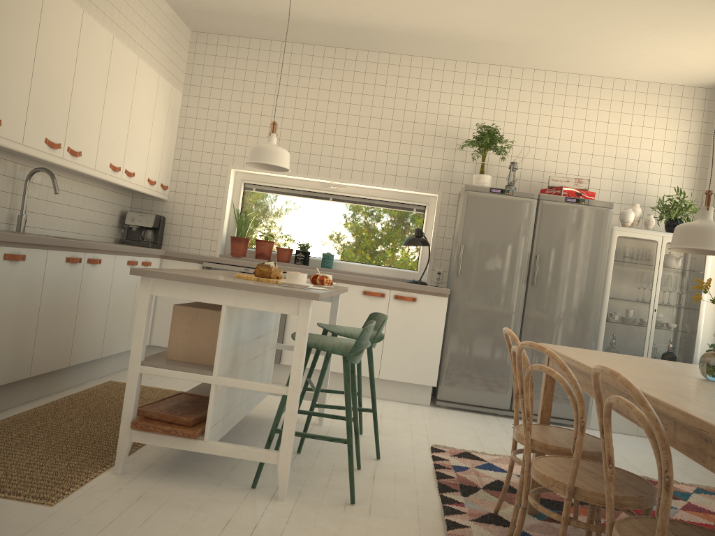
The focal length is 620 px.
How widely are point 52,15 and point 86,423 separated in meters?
2.26

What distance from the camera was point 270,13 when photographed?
4.90 metres

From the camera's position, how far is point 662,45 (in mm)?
4512

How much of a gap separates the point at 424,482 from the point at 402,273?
2682 millimetres

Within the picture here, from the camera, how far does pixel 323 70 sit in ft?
17.9

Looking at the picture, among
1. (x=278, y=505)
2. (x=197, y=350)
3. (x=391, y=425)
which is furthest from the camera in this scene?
(x=391, y=425)

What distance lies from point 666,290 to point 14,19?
4668 mm

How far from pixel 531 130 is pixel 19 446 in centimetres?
440

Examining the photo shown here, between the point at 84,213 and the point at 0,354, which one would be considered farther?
the point at 84,213

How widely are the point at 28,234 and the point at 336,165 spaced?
9.10 feet

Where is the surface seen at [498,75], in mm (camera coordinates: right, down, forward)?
(1220, -1621, 5343)

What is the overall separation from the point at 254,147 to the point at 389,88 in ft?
8.51

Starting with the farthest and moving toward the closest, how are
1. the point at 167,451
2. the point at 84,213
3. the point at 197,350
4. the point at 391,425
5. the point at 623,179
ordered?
the point at 623,179 > the point at 84,213 > the point at 391,425 > the point at 167,451 > the point at 197,350

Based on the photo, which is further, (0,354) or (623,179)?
(623,179)

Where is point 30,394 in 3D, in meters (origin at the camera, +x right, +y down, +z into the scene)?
(-1.83, 0.73, 3.46)

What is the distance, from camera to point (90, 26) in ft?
12.7

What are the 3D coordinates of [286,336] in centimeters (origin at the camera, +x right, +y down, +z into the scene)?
(-56, 57, 485)

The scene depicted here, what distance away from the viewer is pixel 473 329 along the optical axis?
4.80 metres

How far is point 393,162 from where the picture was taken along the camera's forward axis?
539 cm

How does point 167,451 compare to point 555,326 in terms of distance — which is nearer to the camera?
point 167,451

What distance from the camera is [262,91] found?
548 cm

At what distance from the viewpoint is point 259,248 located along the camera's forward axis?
5435 mm

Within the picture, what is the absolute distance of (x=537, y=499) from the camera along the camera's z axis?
2726mm
